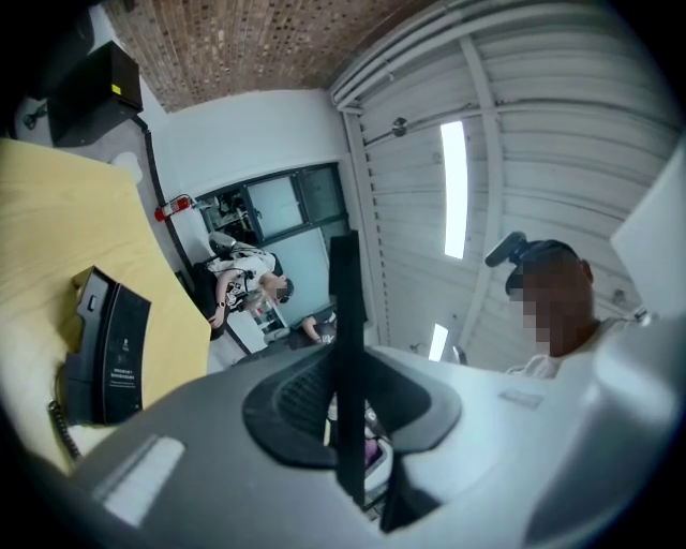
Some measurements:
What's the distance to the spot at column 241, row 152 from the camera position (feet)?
In this image, the depth of the spot at column 241, row 152 is roughly 4.8 ft.
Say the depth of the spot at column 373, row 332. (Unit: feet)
Along the camera's viewing axis, the spot at column 373, row 332 is 12.5 ft out.
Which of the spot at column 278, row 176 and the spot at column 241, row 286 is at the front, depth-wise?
Between the spot at column 278, row 176 and the spot at column 241, row 286, the one closer to the camera is the spot at column 241, row 286.
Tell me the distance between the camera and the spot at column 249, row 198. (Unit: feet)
By my estimate, the spot at column 249, row 198 is 6.3 ft from the camera.
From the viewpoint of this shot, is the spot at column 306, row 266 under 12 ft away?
Yes.
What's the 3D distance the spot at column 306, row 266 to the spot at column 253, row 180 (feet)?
The 3D distance between the spot at column 306, row 266 and the spot at column 253, row 180 comes to 5.1 ft.
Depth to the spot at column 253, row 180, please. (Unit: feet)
From the lens, the spot at column 253, row 180 is about 6.0 ft away.
